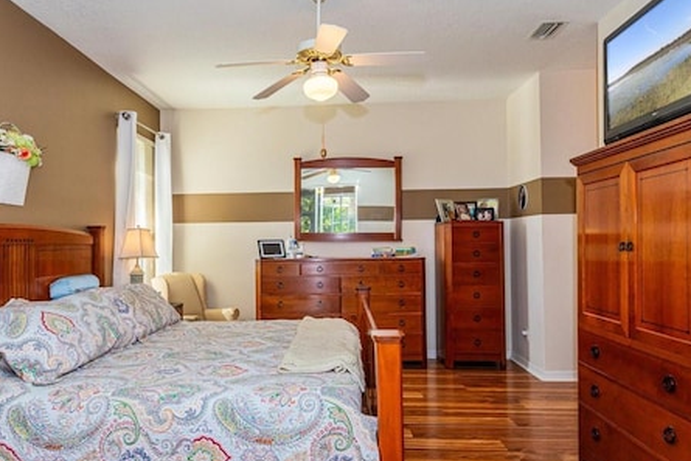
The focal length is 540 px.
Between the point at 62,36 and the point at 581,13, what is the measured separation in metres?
3.39

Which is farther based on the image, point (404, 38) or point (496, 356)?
point (496, 356)

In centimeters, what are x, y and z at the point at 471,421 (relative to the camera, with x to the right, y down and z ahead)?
(84, 129, 366)

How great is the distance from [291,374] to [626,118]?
7.19 ft

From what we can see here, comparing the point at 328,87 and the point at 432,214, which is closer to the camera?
the point at 328,87

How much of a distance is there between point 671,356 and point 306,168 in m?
3.99

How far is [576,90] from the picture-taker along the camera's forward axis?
4.89 m

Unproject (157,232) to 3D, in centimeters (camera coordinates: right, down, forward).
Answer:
(-188, 2, 520)

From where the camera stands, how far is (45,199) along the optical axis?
3.27m

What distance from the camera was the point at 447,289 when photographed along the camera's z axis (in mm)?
5213

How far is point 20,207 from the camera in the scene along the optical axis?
3.01 m

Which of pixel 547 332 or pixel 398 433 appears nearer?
pixel 398 433

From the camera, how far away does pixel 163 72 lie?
432 centimetres

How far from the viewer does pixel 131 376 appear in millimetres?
2133

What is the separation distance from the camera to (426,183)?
18.7 feet

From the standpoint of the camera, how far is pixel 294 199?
5613mm

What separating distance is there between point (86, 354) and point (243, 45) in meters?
2.42

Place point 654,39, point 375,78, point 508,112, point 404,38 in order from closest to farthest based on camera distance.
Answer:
point 654,39, point 404,38, point 375,78, point 508,112

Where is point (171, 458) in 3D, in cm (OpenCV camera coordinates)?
(-64, 84, 190)

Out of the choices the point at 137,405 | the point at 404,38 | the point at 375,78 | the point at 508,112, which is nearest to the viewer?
the point at 137,405

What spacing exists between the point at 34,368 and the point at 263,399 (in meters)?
0.96

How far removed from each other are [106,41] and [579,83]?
12.8 feet

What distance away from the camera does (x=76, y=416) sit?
1906mm
